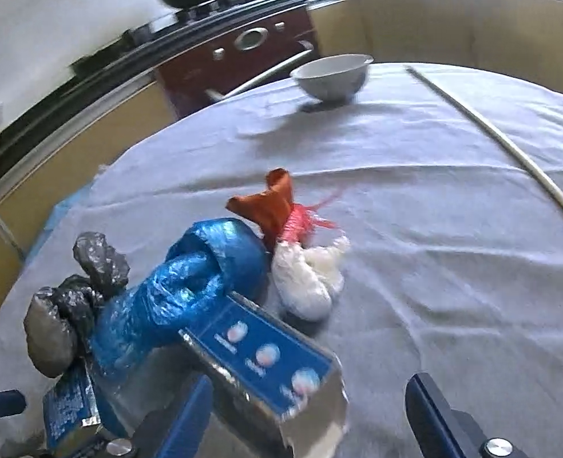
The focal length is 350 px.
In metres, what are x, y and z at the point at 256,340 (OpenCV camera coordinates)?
(-0.012, 0.052, 0.160)

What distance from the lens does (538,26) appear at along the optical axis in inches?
32.12

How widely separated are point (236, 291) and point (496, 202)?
0.713 feet

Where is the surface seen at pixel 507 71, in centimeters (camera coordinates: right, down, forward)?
(80.0, -61.7, 100.4)

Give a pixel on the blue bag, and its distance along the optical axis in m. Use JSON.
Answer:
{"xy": [197, 286], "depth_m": 0.201}

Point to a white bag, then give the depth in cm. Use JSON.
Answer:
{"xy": [306, 275], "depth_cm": 20.6}

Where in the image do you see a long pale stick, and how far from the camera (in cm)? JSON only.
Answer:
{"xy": [544, 179], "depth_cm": 25.1}

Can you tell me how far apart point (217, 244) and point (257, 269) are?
0.105 ft

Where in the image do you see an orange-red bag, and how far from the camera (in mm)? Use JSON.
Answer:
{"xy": [272, 206], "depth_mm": 245}

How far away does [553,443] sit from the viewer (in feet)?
0.37

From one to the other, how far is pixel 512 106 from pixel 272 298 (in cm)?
39.8

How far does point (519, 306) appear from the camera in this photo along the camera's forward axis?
17.9 centimetres

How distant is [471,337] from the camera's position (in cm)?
17.7

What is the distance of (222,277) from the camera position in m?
0.21

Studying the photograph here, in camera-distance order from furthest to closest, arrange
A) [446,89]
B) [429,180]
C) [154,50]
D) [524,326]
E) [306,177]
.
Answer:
[154,50], [446,89], [306,177], [429,180], [524,326]

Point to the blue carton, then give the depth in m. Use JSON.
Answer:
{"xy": [266, 372], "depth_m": 0.144}

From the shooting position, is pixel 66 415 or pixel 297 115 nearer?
pixel 66 415

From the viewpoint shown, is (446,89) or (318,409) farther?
(446,89)

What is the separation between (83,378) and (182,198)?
0.839ft

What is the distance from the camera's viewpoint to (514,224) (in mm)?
229

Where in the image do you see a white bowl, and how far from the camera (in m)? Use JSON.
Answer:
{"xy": [332, 77], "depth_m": 0.446}

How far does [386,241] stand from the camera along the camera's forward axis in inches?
10.07

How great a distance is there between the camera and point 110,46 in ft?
2.57
